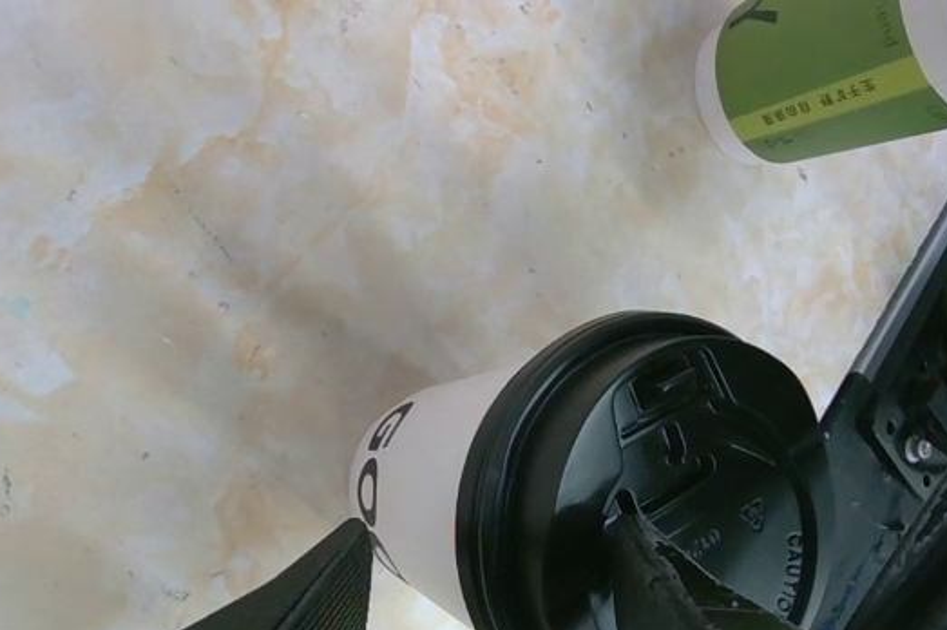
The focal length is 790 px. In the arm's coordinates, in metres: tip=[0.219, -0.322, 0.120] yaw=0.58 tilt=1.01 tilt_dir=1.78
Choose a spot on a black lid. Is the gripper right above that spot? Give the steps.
Black lid: at (650, 411)
Going straight down, the gripper lands at: (490, 536)
Error right in the image: about 0.027 m
Error up in the image: about 0.024 m
Image right, in the arm's axes = (cos(yaw), sin(yaw)) = (cos(0.58), sin(0.58)) = (0.836, 0.548)
Image up, in the arm's axes = (-sin(yaw), cos(yaw)) = (-0.548, 0.836)
Move = error right * image right + error up * image up = 0.027 * (0.836, 0.548) + 0.024 * (-0.548, 0.836) = (0.009, 0.035) m
New position = tip + move = (0.219, -0.322) + (0.009, 0.035) = (0.228, -0.287) m
Distance to move = sqrt(0.009^2 + 0.035^2) = 0.036 m
Lined up (within 0.02 m)? 0.036 >= 0.02, so no
